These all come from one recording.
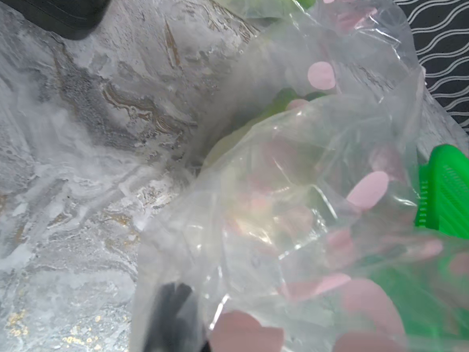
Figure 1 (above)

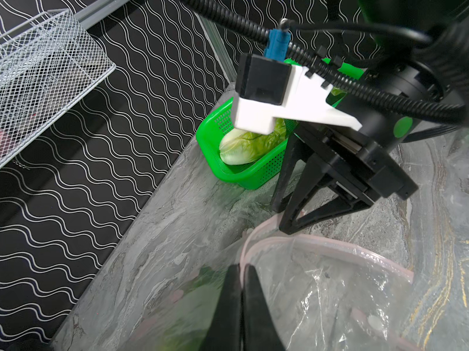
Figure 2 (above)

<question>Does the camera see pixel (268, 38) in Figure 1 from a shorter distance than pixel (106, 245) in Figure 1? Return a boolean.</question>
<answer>False</answer>
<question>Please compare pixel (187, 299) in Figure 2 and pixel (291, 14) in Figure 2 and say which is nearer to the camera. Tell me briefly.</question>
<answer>Should be pixel (187, 299) in Figure 2.</answer>
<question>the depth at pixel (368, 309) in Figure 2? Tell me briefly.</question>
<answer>It's 263 millimetres away.</answer>
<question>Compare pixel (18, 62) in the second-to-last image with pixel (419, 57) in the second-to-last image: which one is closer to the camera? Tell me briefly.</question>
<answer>Pixel (18, 62) in the second-to-last image.</answer>
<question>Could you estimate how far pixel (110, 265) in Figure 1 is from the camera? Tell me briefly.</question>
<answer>Pixel (110, 265) in Figure 1 sits about 216 millimetres away.</answer>
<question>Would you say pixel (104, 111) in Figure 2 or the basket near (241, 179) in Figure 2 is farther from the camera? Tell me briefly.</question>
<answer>Pixel (104, 111) in Figure 2 is deeper.</answer>
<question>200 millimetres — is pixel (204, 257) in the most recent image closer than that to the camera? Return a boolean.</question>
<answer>False</answer>
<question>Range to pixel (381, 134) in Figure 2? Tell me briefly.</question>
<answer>About 141 millimetres.</answer>
